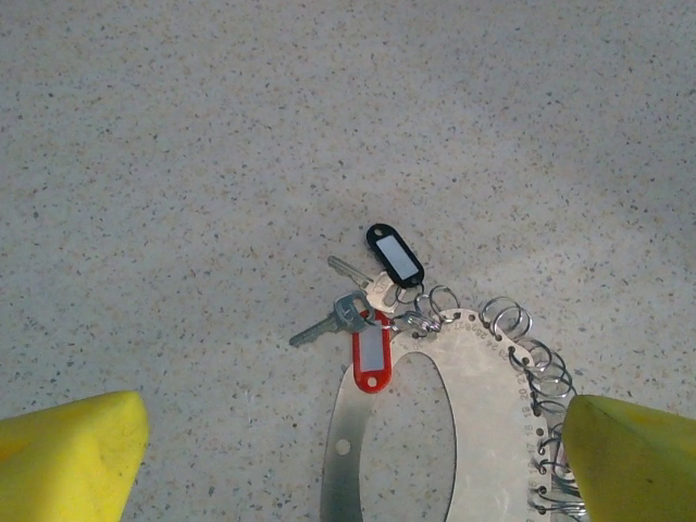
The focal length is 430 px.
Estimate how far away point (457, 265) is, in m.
0.270
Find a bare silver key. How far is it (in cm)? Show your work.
Position in the image: (346, 318)
Opposite edges: (291, 344), (370, 304)
Size in the image = √((370 - 291)² + (344 - 304)²) = 89 px
Real size ≈ 5.3 cm
Depth = focal length · real size / size in the image = 430 · 5.3 / 89 = 25.6 cm
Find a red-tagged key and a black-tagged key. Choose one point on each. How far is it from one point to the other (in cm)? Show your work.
Red-tagged key: at (371, 347), depth ≈ 25.0 cm
Black-tagged key: at (405, 269), depth ≈ 26.6 cm
Difference in the image plane ≈ 5.1 cm
Depth difference = 26.6 - 25.0 = 1.6 cm
Straight-line distance = √(difference in the image plane² + depth difference²) = √(5.1² + 1.6²) = 5.3 cm
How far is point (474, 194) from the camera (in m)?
0.289
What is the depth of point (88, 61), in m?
0.338
